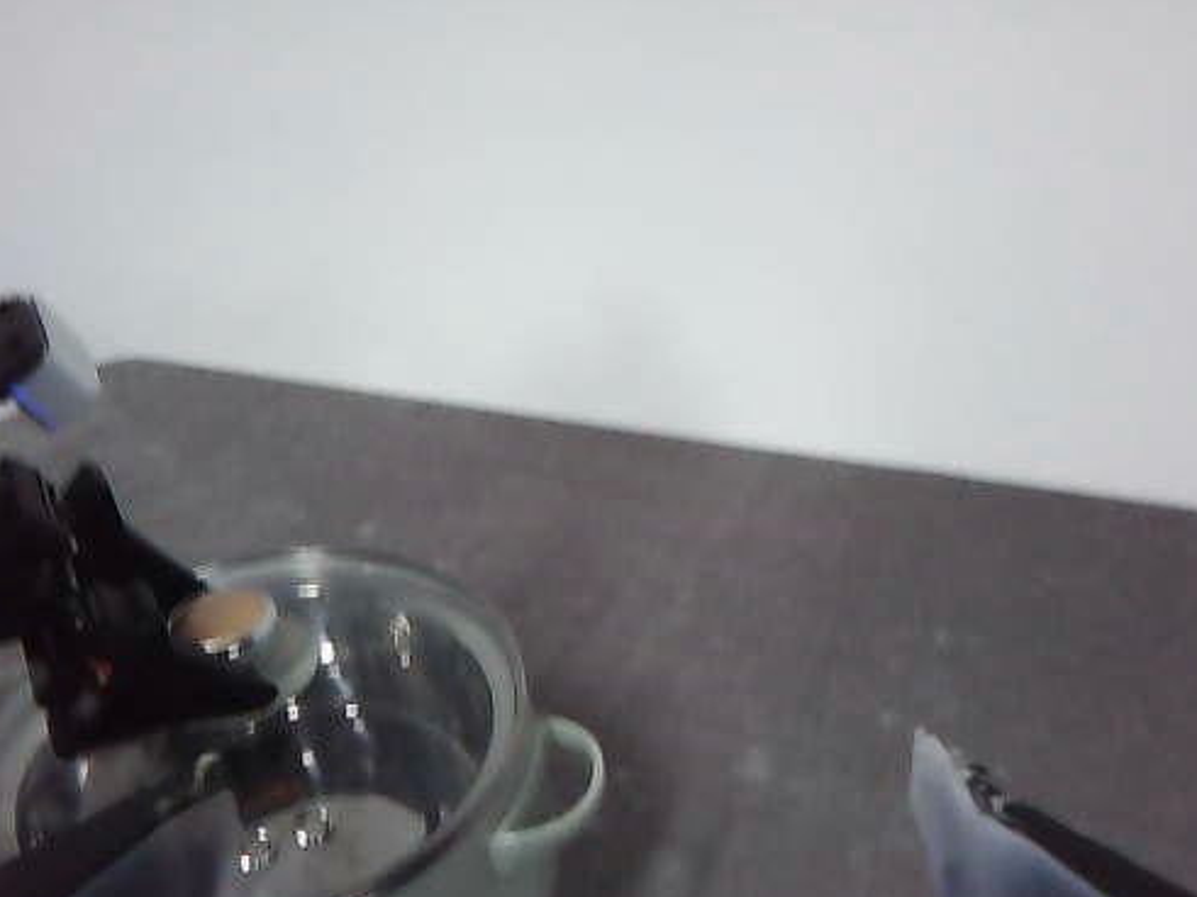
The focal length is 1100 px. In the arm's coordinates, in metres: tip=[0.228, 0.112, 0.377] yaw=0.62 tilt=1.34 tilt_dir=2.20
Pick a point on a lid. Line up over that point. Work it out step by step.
Lid: pixel (386, 734)
Going straight down, the gripper lands: below the image
Gap right in the image: about -0.105 m
Gap up in the image: about 0.319 m
Image right, in the arm's axes = (cos(yaw), sin(yaw)) = (cos(0.62), sin(0.62)) = (0.814, 0.581)
Image up, in the arm's axes = (-sin(yaw), cos(yaw)) = (-0.581, 0.814)
Move = gap right * image right + gap up * image up = -0.105 * (0.814, 0.581) + 0.319 * (-0.581, 0.814) = (-0.271, 0.199) m
Goal = tip + move = (0.228, 0.112) + (-0.271, 0.199) = (-0.043, 0.311) m
Distance to move = sqrt((-0.271)^2 + 0.199^2) = 0.336 m
Lined up already (within 0.02 m)? 0.336 >= 0.02, so no
